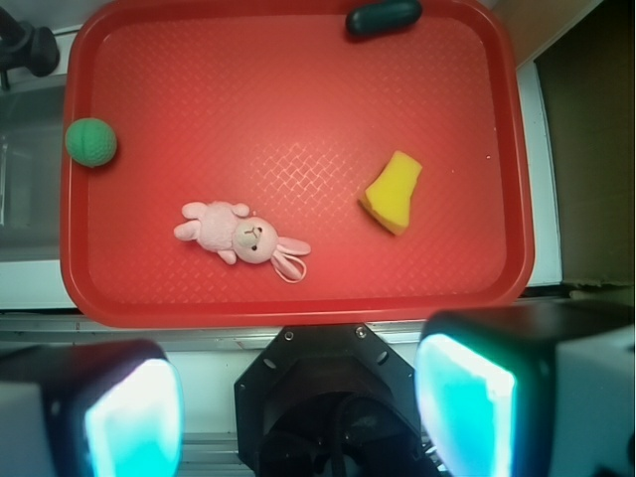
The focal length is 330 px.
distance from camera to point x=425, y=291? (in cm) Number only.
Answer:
28.0
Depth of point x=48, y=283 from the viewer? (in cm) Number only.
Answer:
28.6
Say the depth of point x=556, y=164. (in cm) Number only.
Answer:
28.6
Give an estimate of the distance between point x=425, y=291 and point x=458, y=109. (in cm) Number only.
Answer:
16.6
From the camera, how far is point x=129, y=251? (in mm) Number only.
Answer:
281
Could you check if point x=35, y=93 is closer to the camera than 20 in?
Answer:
Yes
